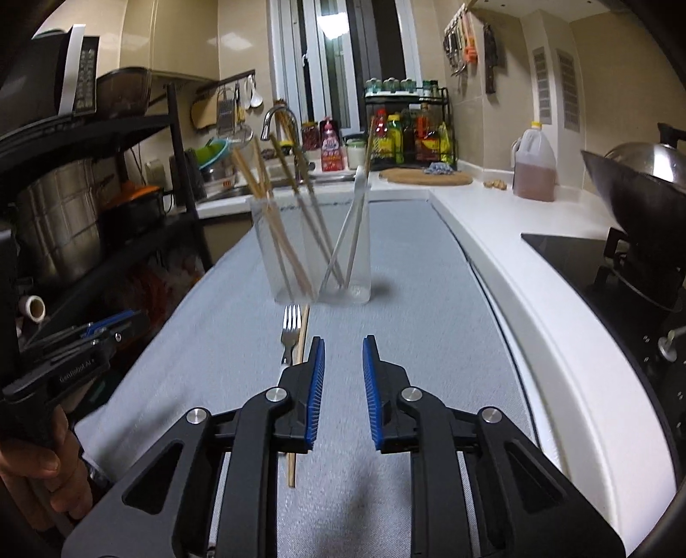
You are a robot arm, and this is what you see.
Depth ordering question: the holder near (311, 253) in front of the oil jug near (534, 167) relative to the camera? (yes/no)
Yes
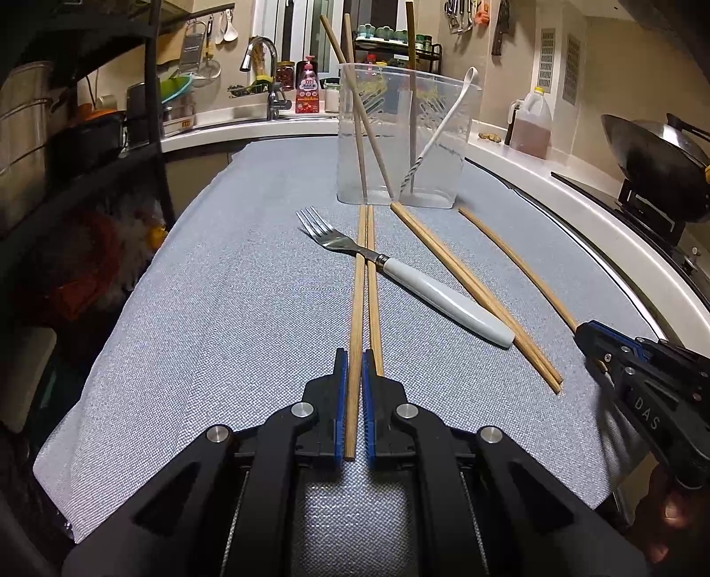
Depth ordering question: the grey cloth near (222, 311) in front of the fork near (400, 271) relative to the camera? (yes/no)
Yes
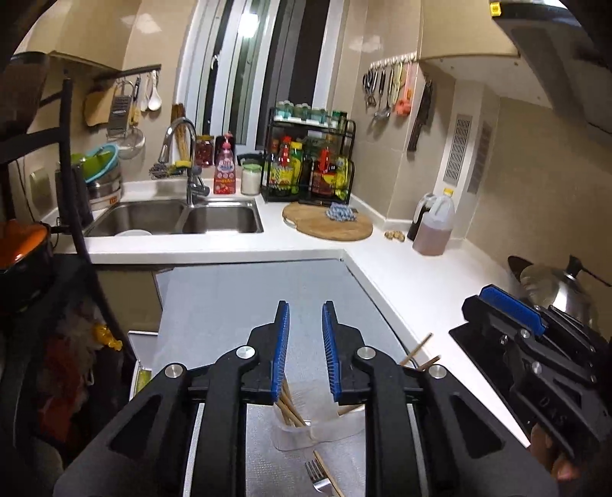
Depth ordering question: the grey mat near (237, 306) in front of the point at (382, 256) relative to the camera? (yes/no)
Yes
